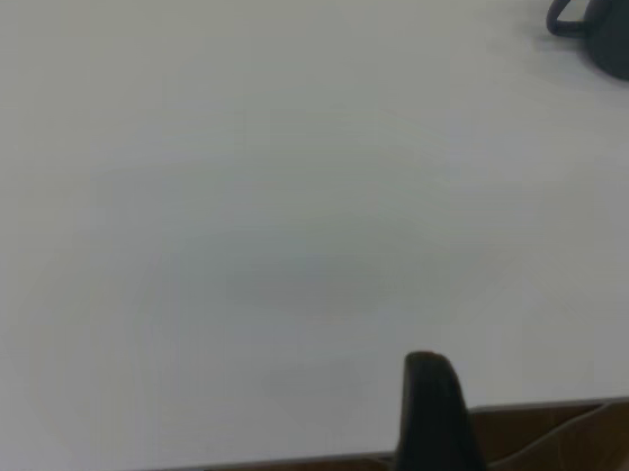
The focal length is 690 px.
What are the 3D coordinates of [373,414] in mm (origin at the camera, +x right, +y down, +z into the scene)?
(39, 119, 458)

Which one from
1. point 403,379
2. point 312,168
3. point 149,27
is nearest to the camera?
point 403,379

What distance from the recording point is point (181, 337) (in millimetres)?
485

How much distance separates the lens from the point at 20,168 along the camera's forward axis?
1.795 ft

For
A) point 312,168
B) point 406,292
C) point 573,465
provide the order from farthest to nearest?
point 573,465, point 312,168, point 406,292

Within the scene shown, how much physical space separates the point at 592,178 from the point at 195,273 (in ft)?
1.028

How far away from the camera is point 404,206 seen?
0.530 metres

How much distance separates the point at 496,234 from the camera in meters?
0.518

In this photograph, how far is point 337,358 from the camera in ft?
1.569

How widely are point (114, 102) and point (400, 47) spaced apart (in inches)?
9.67

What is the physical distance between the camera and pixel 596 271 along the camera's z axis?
0.505 meters

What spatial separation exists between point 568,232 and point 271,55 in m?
0.283

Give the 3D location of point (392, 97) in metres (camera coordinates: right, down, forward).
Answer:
(0.064, -0.115, 0.574)

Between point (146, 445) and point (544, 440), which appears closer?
point (146, 445)

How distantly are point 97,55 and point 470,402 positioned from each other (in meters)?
0.416

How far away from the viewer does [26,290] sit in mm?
502

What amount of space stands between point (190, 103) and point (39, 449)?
0.942ft

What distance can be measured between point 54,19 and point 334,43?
247 mm

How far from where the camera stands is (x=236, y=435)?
45.6 cm

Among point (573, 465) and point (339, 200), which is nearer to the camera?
point (339, 200)

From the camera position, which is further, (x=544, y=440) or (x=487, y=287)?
(x=544, y=440)

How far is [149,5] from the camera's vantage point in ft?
2.033

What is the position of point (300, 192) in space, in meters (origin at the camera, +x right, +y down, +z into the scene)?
(-0.011, -0.033, 0.536)
